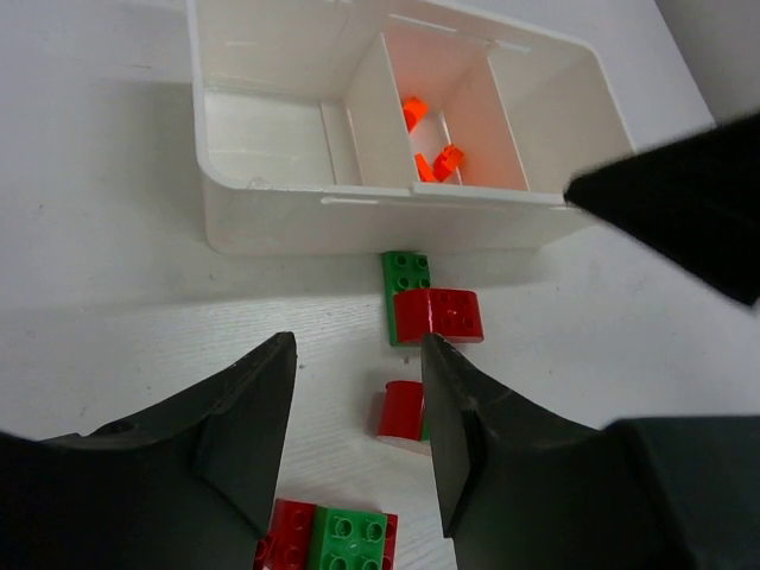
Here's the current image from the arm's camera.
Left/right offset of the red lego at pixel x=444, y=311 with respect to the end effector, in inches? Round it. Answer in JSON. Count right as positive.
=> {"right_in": 2}
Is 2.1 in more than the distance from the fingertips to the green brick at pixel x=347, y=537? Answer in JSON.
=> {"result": false}
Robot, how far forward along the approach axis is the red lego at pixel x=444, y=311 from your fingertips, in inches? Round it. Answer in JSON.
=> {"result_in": 4}
